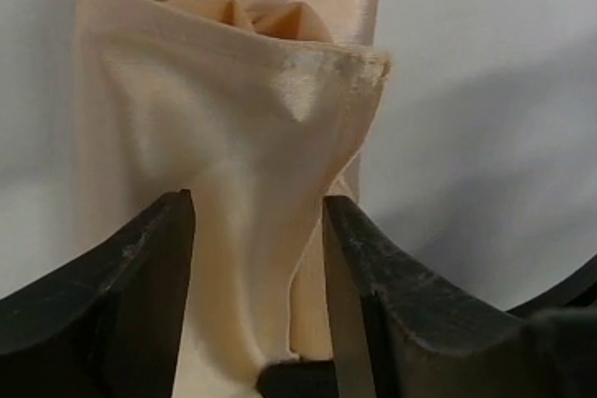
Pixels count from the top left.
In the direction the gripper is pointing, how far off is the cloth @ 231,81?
1.3 inches.
